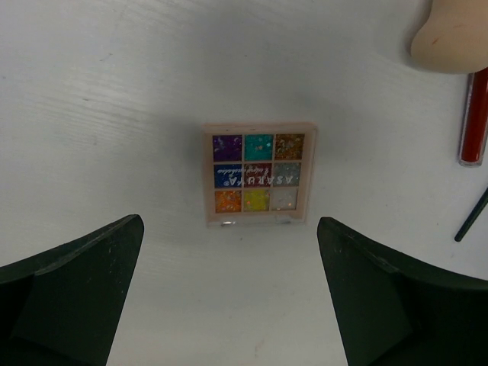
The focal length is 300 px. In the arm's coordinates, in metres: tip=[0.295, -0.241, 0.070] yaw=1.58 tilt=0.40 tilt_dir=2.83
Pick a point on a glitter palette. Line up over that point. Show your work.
Glitter palette: pixel (256, 164)
Spot straight below the gripper: (222, 177)
Error right in the picture ≈ 0.021 m
Error up in the picture ≈ 0.009 m
Picture right, in the arm's axes = (cos(yaw), sin(yaw)) = (cos(1.58), sin(1.58)) = (-0.009, 1.000)
Picture up, in the arm's axes = (-sin(yaw), cos(yaw)) = (-1.000, -0.009)
Move = error right × picture right + error up × picture up = 0.021 × (-0.009, 1.000) + 0.009 × (-1.000, -0.009) = (-0.009, 0.021) m
Target = tip + move = (0.295, -0.241) + (-0.009, 0.021) = (0.286, -0.220) m
Distance to move = √((-0.009)² + 0.021²) = 0.023 m
Lined up to begin with (within 0.02 m)? 0.023 ≥ 0.02, so no
